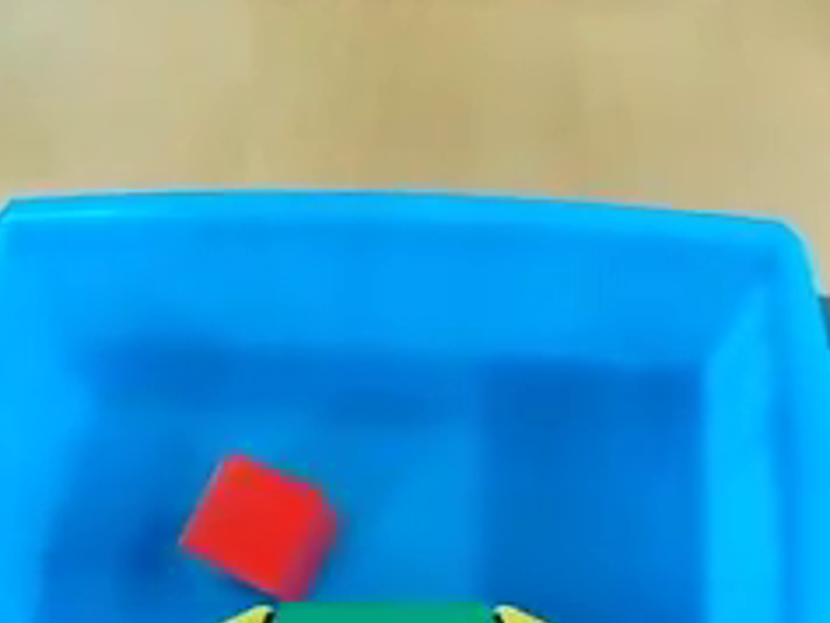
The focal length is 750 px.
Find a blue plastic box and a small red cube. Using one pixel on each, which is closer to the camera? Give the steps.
Blue plastic box: at (562, 411), depth ≈ 22.2 cm
Small red cube: at (264, 526), depth ≈ 18.5 cm
Depths: 18.5 < 22.2
Closer to the camera: small red cube
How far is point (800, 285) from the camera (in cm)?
15.8
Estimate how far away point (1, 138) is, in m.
1.395
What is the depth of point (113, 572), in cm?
21.2
